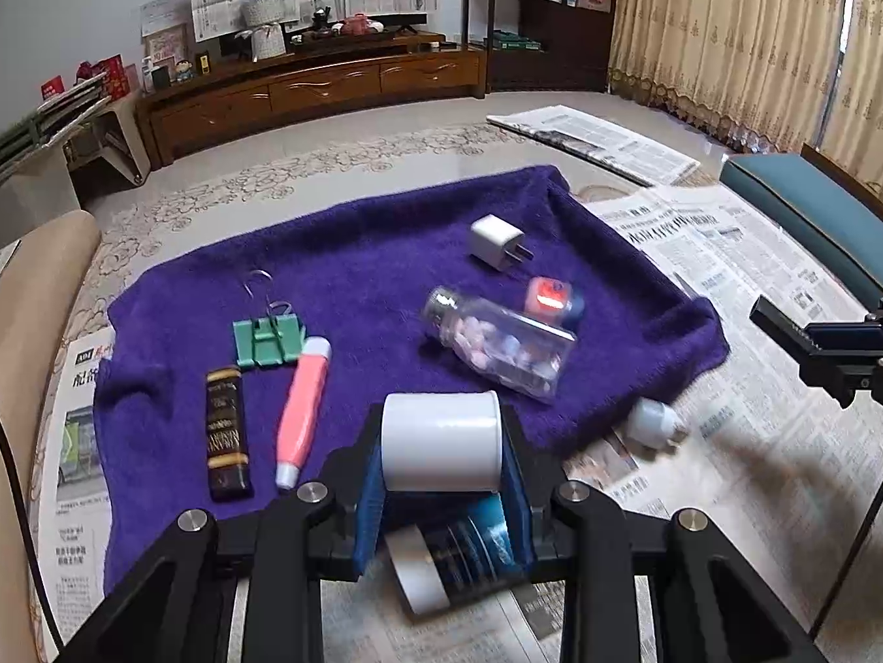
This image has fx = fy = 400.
Query: Looking from the bottom of the picture upward, is the white plug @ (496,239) seen later than the small white cylinder @ (441,442)?
Result: yes
Query: Sorting objects by depth in ascending order, with depth measured from the camera, which comes first, the small white cylinder @ (441,442) or the white plug?
Result: the small white cylinder
Query: Going from the top of the image toward the bottom, which do you get to later: the small white cylinder @ (441,442) or the white plug?
Result: the small white cylinder
